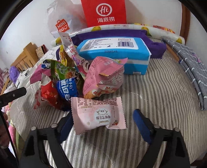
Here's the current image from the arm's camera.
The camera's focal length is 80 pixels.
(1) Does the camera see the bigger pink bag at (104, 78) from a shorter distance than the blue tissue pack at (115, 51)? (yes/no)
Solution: yes
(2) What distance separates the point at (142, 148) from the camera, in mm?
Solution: 81 mm
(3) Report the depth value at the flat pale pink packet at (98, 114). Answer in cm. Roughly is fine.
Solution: 10 cm
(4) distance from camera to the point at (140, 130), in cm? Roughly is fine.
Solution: 8 cm
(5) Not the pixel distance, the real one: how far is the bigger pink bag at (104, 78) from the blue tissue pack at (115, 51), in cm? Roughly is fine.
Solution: 7 cm
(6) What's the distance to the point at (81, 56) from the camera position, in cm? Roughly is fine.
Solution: 14 cm
